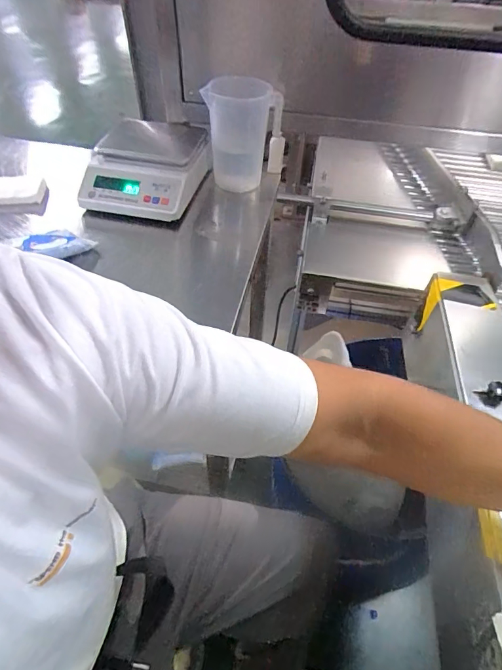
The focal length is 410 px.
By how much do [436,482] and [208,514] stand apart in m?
0.39

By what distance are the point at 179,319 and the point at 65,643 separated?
265 mm

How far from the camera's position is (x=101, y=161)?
27.87 inches

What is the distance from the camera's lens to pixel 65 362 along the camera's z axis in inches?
8.23

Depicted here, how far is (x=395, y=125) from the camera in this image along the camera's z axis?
0.75 meters

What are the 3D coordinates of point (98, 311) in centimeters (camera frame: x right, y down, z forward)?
(-8.4, -1.3, 22.5)

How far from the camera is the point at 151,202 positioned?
0.69 meters

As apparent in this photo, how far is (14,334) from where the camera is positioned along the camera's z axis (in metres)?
0.20

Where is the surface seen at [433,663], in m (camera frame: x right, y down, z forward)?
(0.423, 0.762, 0.946)

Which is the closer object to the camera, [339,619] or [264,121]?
[264,121]

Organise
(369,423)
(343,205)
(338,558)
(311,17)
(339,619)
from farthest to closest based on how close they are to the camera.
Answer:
(339,619) > (338,558) > (343,205) > (311,17) > (369,423)

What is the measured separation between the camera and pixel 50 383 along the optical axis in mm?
207

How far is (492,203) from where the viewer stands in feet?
2.81

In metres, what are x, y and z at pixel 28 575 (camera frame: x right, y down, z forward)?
(-0.128, 0.138, 0.235)

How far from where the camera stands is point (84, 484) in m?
0.25

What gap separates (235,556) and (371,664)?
0.67m

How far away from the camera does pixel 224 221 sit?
720mm

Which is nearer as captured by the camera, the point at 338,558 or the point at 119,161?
the point at 119,161

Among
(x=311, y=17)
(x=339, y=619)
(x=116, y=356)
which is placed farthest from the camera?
(x=339, y=619)

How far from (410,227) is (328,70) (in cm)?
31.7

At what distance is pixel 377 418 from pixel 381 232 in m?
0.56

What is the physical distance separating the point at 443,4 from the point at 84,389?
1.80 m

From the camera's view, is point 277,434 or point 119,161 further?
point 119,161
